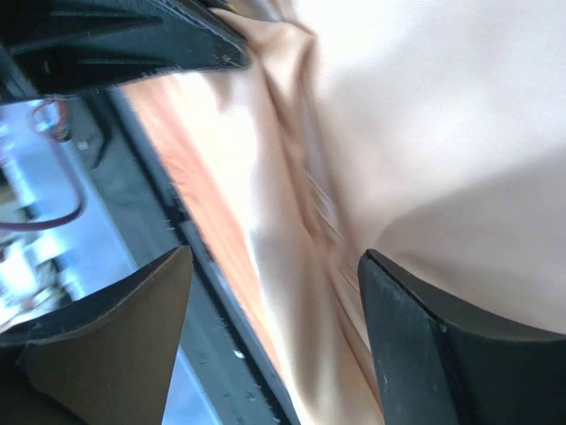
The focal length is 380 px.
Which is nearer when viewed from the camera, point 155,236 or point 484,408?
point 484,408

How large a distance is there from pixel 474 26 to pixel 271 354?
229mm

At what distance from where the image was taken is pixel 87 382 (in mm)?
69

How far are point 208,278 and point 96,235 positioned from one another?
0.22 m

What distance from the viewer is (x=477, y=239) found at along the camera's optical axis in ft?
0.43

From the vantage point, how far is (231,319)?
0.29 metres

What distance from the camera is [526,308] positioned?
0.13m

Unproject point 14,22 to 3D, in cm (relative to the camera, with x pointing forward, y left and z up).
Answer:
(12.4, 9.0, 6.4)

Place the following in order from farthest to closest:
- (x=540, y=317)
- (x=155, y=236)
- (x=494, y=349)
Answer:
(x=155, y=236)
(x=540, y=317)
(x=494, y=349)

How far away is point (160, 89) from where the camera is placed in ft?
0.78

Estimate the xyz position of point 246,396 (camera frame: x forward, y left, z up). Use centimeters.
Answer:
(31.6, 3.0, -15.3)

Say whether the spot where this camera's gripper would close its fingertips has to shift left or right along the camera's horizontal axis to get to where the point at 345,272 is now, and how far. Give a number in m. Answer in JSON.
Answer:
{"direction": "right", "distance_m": 0.032}

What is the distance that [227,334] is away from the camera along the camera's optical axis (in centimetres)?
30.0

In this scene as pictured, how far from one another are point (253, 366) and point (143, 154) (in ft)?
0.62

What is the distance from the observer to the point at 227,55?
0.15 m

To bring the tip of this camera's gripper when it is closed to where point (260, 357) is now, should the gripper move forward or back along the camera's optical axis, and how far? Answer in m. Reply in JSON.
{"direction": "forward", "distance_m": 0.134}

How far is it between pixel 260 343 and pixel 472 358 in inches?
9.00

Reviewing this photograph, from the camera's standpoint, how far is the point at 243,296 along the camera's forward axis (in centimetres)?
26.1

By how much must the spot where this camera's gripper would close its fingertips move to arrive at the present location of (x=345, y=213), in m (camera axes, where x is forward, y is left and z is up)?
(0.018, -0.031, 0.016)

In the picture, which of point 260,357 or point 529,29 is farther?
point 260,357

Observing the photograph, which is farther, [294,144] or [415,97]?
[294,144]

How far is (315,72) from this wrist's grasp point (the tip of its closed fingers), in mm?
74

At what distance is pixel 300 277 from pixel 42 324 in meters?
0.09

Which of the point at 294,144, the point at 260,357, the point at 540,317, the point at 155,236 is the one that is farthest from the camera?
the point at 155,236

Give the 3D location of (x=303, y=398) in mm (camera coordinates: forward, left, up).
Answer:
(144, -8, -70)

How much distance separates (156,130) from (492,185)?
213 millimetres

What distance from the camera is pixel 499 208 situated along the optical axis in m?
0.12
